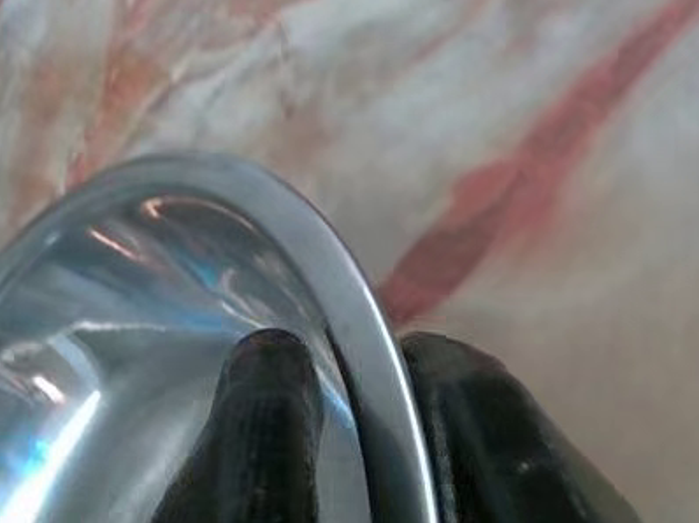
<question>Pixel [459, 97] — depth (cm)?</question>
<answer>15.5</answer>
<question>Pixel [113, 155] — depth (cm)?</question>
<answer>24.3</answer>
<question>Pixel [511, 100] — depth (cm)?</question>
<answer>14.6</answer>
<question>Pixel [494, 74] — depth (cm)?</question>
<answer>15.2</answer>
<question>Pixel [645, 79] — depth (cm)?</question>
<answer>13.0</answer>
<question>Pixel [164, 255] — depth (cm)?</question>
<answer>14.9</answer>
